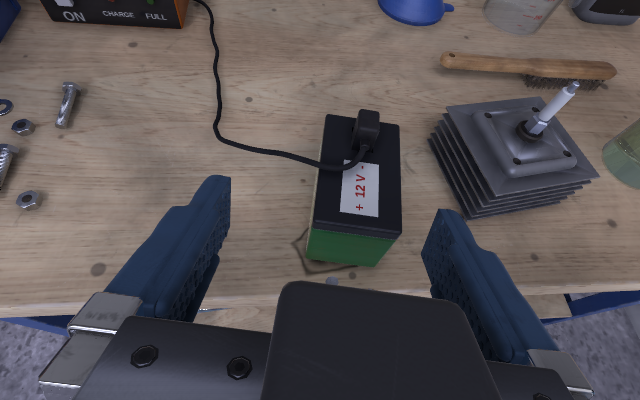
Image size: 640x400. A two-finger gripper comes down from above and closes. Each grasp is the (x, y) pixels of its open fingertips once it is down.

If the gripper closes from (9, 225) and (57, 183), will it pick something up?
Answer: Yes

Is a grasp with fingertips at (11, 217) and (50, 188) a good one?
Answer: Yes

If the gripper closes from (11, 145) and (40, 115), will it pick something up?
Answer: Yes

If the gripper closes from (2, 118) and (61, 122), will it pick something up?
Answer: No

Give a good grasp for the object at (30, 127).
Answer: [[6, 131], [45, 127]]

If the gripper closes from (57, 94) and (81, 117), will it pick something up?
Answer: No

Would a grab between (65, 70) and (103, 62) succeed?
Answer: No

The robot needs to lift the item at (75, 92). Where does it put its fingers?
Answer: [[53, 106], [83, 109]]

